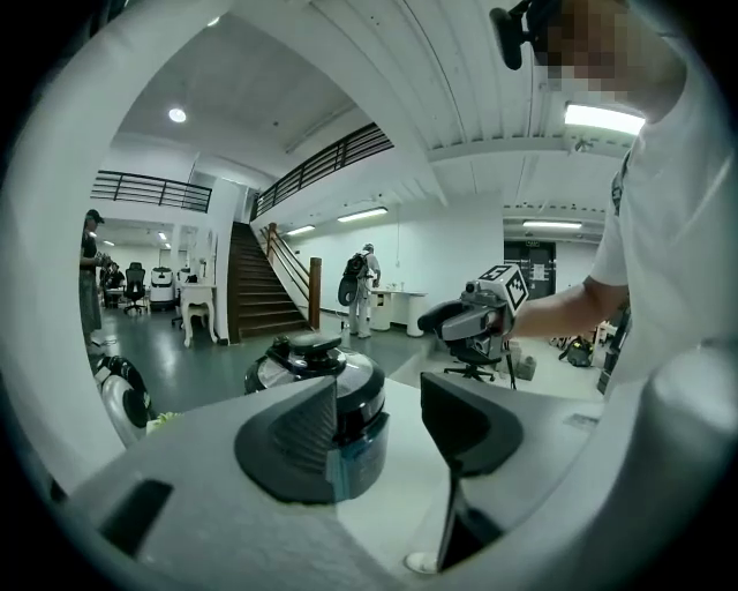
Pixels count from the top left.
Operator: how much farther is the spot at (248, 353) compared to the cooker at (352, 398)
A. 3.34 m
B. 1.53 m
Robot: B
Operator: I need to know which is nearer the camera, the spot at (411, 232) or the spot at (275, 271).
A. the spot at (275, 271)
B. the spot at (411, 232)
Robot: B
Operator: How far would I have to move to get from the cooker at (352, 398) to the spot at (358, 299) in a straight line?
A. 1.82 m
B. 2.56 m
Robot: B
